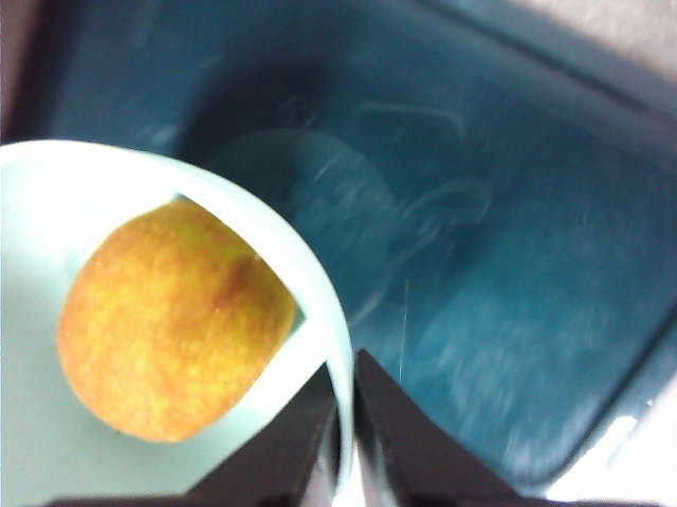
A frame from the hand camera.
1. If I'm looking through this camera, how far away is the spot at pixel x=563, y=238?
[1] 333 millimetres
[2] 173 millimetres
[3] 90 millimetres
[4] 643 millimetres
2
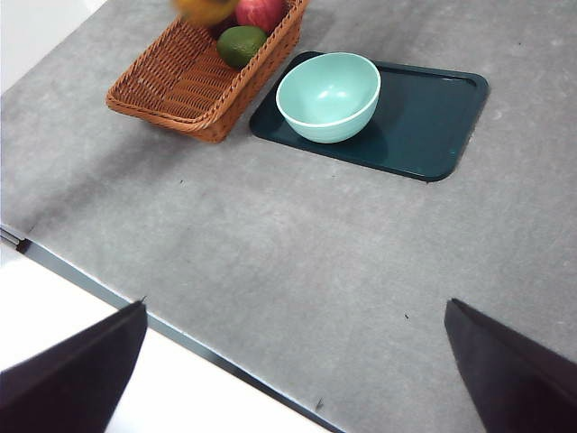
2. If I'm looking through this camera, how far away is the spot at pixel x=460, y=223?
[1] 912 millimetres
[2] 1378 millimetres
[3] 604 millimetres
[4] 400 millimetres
4
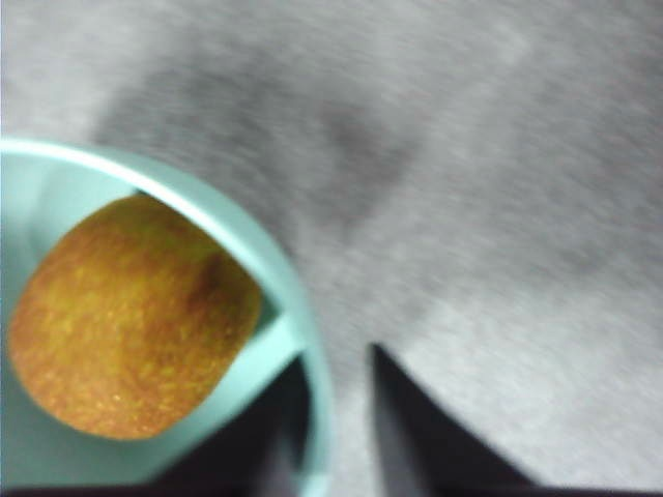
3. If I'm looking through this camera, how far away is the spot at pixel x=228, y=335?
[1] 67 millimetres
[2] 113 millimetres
2
